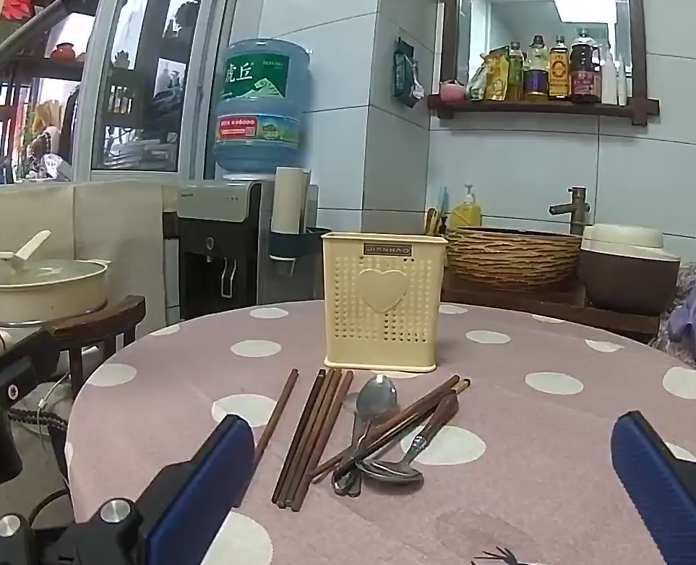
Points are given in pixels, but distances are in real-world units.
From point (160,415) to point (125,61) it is 46.7 in.
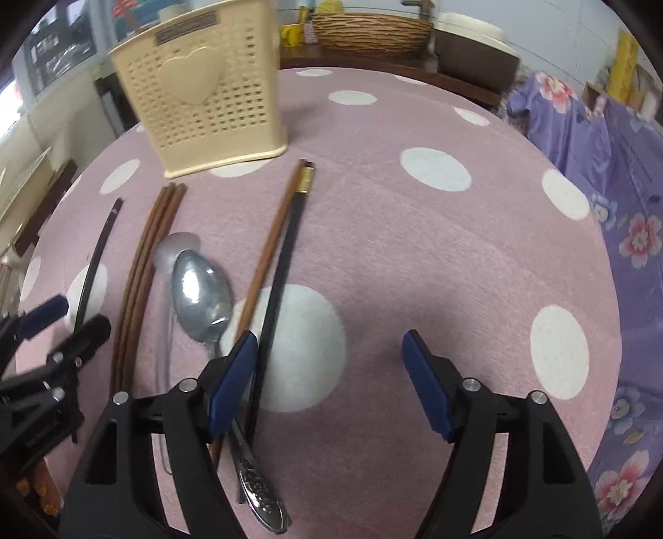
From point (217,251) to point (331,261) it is 3.1 in.
